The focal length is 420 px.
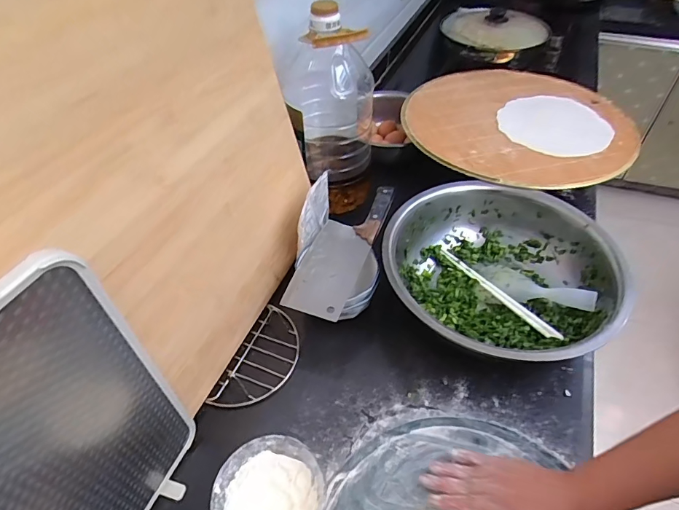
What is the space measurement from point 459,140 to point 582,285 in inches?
13.48

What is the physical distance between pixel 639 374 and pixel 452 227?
1257mm

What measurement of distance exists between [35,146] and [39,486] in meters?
0.270

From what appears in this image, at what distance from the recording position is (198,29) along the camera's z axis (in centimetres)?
49.6

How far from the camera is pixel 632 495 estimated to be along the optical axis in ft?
1.350

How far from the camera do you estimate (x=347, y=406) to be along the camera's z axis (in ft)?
1.899

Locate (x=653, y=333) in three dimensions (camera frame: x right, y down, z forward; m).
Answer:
(1.138, 0.283, 1.531)

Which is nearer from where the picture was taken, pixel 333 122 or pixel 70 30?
pixel 70 30

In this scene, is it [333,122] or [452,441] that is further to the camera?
[333,122]

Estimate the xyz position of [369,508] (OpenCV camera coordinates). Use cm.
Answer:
(3.4, 29.0, 48.5)

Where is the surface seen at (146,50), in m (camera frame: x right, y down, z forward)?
(-0.196, -0.207, 0.428)

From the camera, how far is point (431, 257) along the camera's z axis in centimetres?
74.9

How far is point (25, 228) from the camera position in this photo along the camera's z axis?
0.344 metres

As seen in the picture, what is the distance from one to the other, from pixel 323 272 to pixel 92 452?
1.153 ft

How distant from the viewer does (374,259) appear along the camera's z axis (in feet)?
2.138

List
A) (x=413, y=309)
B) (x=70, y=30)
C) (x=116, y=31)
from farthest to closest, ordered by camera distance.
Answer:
(x=413, y=309), (x=116, y=31), (x=70, y=30)

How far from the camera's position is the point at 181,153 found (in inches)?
19.38

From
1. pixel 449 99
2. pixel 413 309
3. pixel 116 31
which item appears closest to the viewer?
pixel 116 31

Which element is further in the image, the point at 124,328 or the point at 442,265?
the point at 442,265

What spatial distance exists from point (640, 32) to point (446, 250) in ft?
4.617

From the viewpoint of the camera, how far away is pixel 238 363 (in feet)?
2.032

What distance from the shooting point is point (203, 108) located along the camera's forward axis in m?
0.512

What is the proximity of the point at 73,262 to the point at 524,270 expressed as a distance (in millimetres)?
672
